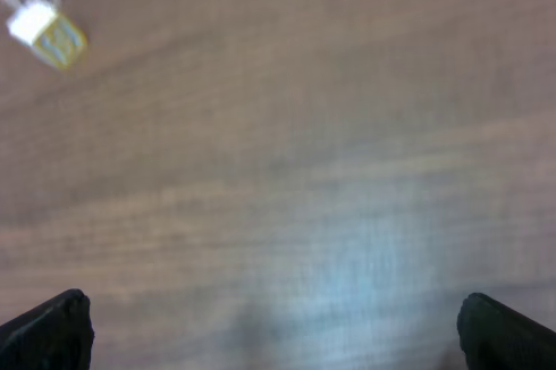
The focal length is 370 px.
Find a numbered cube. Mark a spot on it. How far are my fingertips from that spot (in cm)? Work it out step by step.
Where the fingertips would meet: pixel (283, 310), depth ≈ 9.5 cm
Numbered cube: pixel (41, 27), depth ≈ 24.7 cm
Ahead = object depth - fingertip depth = 24.7 - 9.5 = 15.2 cm
Right of the fingertips ≈ -16.4 cm
Down from the fingertips ≈ -13.5 cm
Total distance = √(ahead² + right² + down²) = √(15.2² + (-16.4)² + (-13.5)²) = 26.1 cm
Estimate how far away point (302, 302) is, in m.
0.17
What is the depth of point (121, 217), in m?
0.21
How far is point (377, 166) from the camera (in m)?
0.18
